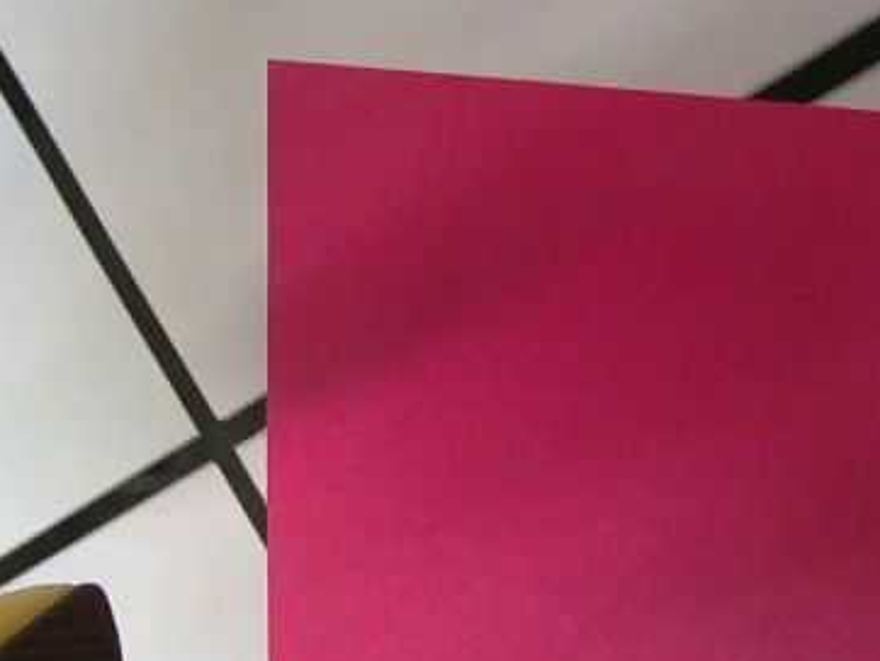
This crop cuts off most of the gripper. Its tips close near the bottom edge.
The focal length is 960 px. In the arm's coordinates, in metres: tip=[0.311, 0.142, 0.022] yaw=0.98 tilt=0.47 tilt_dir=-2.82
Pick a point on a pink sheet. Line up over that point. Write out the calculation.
Pink sheet: at (689, 411)
Where the gripper would land: (603, 568)
Gap right in the picture ≈ 0.009 m
Gap up in the picture ≈ 0.019 m
Picture right, in the arm's axes = (cos(yaw), sin(yaw)) = (cos(0.98), sin(0.98)) = (0.557, 0.830)
Picture up, in the arm's axes = (-sin(yaw), cos(yaw)) = (-0.830, 0.557)
Move = gap right · picture right + gap up · picture up = 0.009 · (0.557, 0.830) + 0.019 · (-0.830, 0.557) = (-0.011, 0.018) m
Target = tip + move = (0.311, 0.142) + (-0.011, 0.018) = (0.300, 0.160) m
Length of the move = √((-0.011)² + 0.018²) = 0.021 m
Lined up before moving (within 0.02 m)? 0.021 ≥ 0.02, so no
